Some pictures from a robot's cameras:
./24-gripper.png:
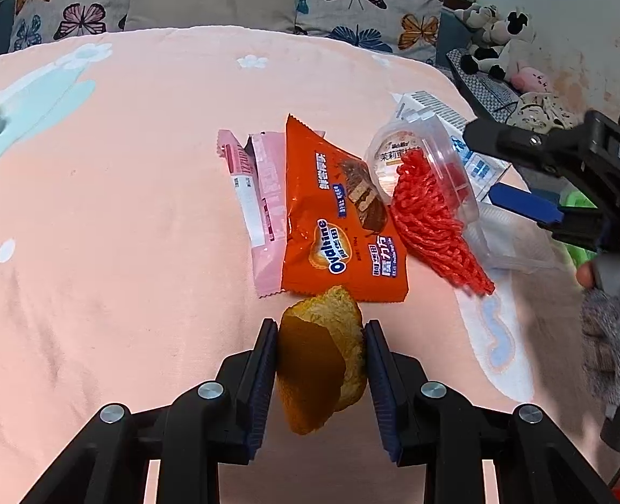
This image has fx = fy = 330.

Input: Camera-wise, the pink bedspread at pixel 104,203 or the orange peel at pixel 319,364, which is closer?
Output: orange peel
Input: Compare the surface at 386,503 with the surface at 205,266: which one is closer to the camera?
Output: surface at 386,503
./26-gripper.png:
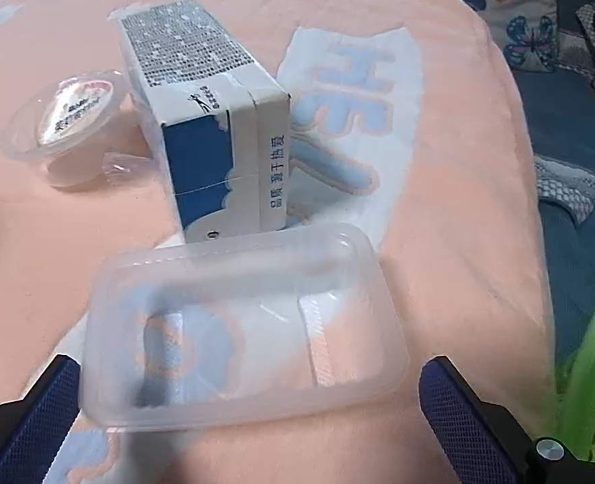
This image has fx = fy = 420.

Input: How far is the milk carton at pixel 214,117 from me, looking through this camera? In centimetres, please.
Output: 11.4
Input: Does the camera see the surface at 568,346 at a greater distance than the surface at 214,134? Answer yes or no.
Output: yes
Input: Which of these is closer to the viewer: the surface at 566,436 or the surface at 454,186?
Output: surface at 566,436
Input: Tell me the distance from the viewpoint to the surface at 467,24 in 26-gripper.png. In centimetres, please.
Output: 31.3
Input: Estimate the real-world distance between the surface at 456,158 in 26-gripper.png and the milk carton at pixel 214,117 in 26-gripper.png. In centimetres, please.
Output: 13.4
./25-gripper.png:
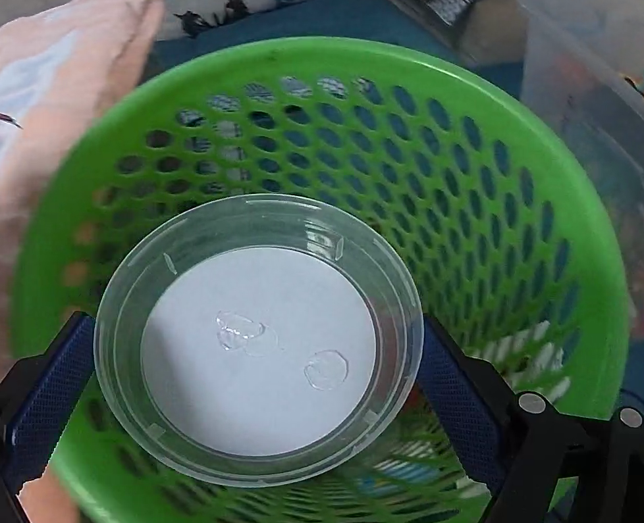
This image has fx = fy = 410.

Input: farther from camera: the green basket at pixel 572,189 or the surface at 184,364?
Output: green basket at pixel 572,189
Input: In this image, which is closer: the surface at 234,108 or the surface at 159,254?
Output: surface at 159,254
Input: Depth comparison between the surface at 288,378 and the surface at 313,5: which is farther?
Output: surface at 313,5
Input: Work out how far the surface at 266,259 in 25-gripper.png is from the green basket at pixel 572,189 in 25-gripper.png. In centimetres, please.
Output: 15.2
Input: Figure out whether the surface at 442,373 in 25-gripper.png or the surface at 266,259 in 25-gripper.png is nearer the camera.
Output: surface at 442,373 in 25-gripper.png
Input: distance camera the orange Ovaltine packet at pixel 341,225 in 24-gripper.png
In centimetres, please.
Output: 20.2
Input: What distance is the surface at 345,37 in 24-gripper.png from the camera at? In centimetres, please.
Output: 95.6
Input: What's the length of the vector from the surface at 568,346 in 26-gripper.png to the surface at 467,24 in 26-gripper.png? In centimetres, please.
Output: 39.8
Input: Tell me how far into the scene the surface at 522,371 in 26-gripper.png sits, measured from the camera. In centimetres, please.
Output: 12.8
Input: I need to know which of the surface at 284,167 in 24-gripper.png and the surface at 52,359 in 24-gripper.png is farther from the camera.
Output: surface at 284,167 in 24-gripper.png
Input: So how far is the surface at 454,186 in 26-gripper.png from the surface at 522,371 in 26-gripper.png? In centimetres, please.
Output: 9.1
